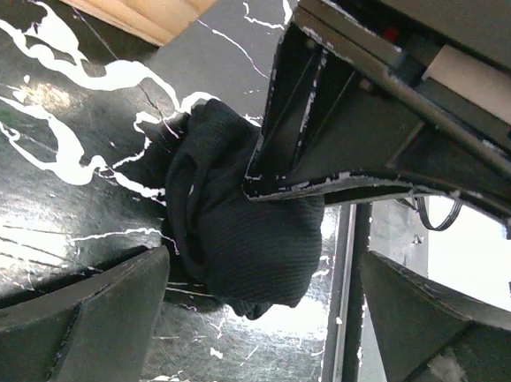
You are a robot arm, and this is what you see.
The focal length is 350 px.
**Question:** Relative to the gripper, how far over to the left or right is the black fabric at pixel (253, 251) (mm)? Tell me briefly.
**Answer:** 3 mm left.

